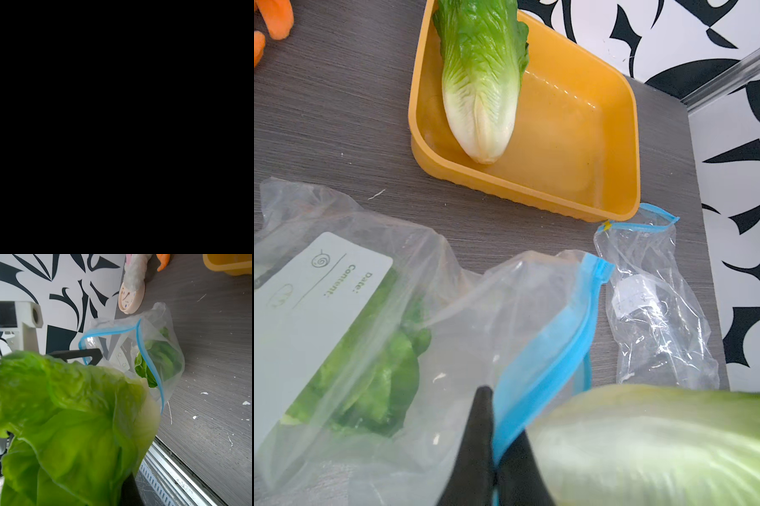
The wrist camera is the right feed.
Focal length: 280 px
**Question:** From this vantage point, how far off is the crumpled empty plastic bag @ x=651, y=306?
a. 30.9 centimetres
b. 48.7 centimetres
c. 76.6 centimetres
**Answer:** b.

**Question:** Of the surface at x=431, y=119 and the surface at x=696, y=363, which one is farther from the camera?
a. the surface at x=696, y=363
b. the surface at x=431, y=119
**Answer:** a.

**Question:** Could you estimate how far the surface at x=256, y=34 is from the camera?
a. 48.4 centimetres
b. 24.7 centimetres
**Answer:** b.

